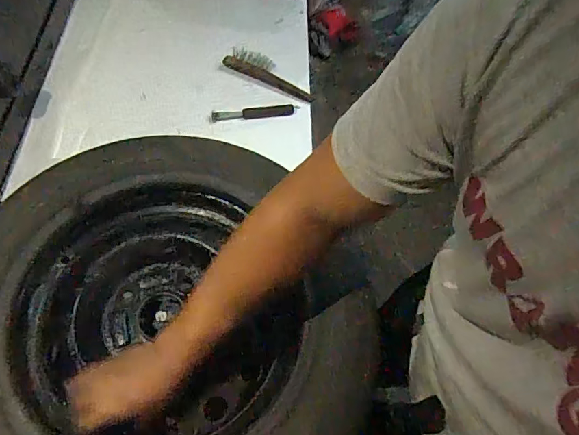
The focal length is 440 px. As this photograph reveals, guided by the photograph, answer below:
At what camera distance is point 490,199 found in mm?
270

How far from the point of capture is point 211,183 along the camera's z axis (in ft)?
1.951

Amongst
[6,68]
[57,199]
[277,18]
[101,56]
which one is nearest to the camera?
[57,199]

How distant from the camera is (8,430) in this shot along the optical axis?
0.426 metres

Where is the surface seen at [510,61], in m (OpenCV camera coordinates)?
(0.112, -0.080, 0.236)

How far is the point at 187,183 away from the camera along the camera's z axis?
0.594 meters

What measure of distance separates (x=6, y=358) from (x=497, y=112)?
0.536 m

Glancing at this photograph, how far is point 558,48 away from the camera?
0.221m

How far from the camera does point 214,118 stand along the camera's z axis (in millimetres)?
839

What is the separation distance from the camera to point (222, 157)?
61.2 centimetres

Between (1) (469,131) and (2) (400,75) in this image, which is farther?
(2) (400,75)

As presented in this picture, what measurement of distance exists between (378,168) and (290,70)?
0.815 metres

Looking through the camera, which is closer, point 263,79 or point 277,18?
point 263,79

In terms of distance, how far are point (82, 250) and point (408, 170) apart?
43.6 centimetres

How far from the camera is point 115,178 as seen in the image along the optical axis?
574mm

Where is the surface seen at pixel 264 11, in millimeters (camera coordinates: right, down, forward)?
(-59, -462, 984)

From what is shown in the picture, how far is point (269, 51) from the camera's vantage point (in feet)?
3.410

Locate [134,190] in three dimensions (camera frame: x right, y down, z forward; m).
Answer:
(-0.213, -0.037, 0.582)

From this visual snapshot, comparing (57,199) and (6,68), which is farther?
(6,68)

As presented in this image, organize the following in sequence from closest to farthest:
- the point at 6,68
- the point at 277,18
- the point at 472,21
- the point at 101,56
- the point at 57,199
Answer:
the point at 472,21 → the point at 57,199 → the point at 6,68 → the point at 101,56 → the point at 277,18

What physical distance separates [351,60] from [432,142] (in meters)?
0.658

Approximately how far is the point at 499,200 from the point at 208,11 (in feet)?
2.871

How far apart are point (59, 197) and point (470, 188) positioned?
1.633 ft
